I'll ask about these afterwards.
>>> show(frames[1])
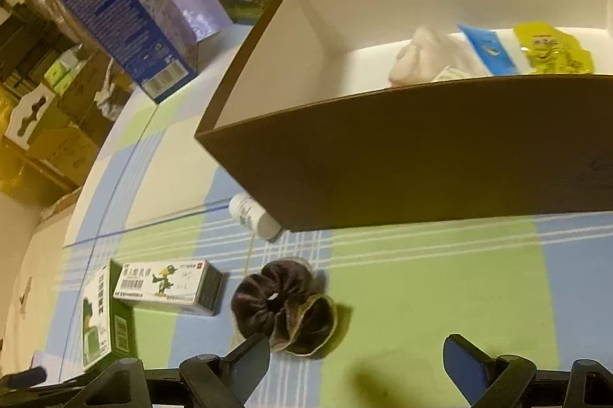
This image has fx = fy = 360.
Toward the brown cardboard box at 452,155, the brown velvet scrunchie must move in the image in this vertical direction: up.
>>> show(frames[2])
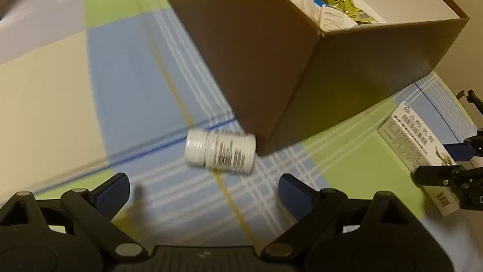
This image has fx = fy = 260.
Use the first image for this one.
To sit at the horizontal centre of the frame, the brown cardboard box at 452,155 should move left.
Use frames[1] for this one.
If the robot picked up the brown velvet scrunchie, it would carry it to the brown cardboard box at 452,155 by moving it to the right in the frame.
